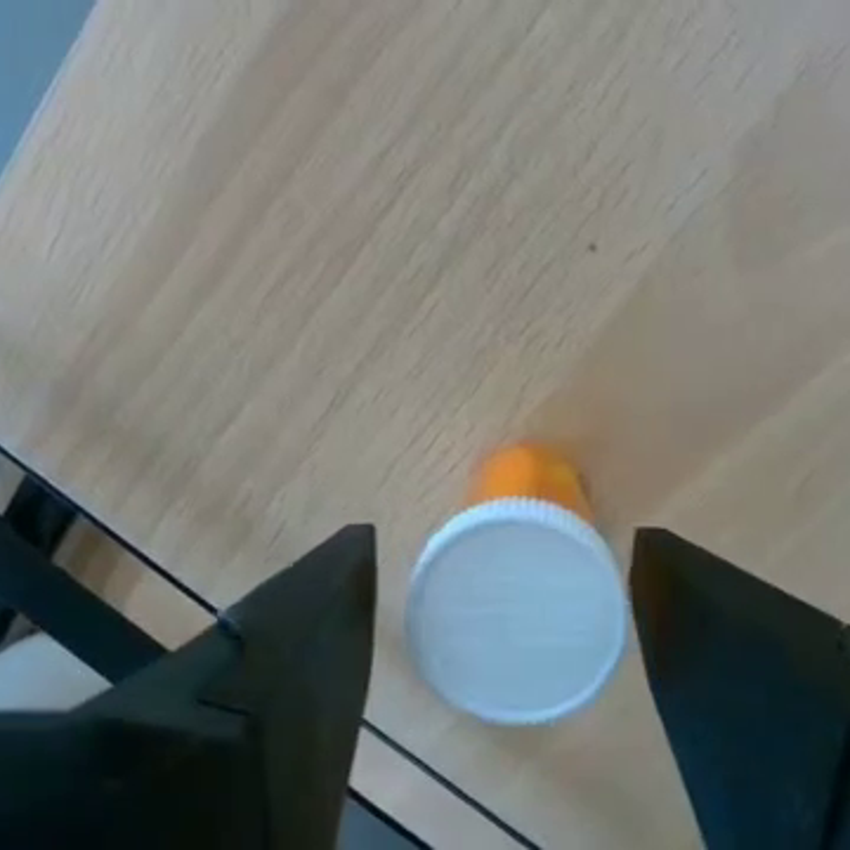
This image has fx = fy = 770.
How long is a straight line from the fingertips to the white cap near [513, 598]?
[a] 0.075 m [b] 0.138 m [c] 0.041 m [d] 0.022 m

[d] 0.022 m

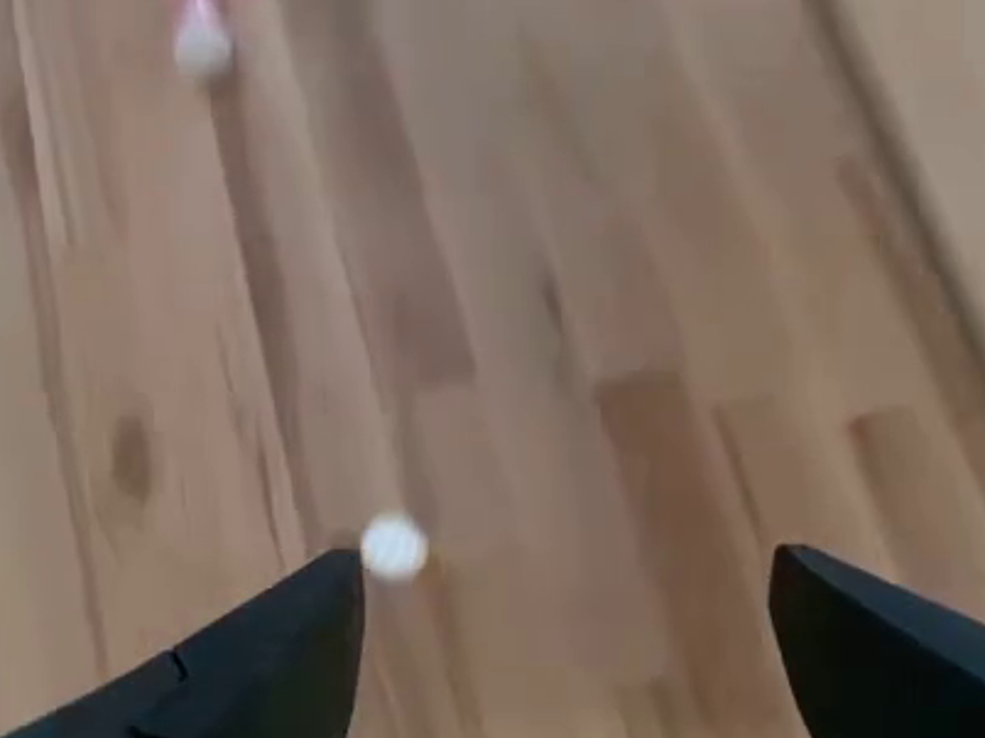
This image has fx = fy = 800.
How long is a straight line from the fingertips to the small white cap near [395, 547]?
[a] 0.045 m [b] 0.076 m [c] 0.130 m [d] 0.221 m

[d] 0.221 m

